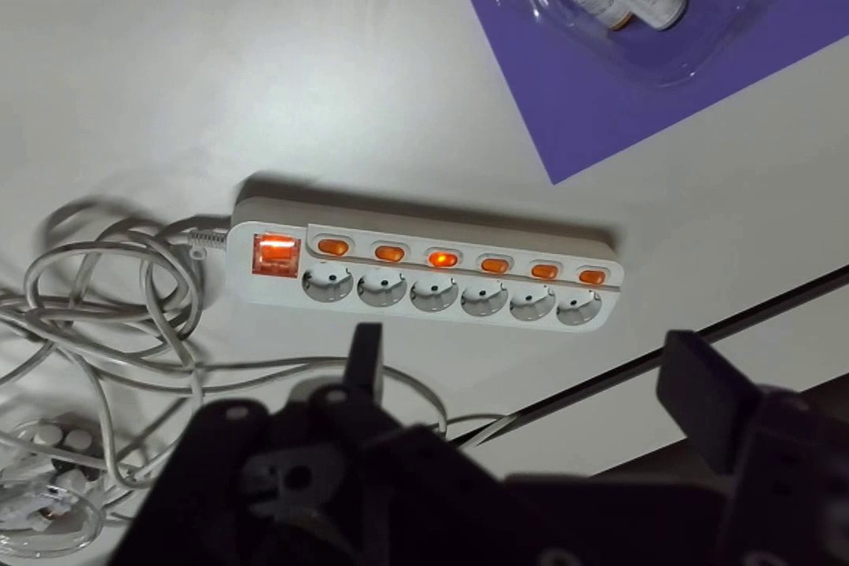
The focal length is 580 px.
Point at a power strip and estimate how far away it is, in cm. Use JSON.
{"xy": [319, 256], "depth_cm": 42.6}
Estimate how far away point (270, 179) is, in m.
0.425
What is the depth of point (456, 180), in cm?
44.3
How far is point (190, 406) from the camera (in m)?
0.553
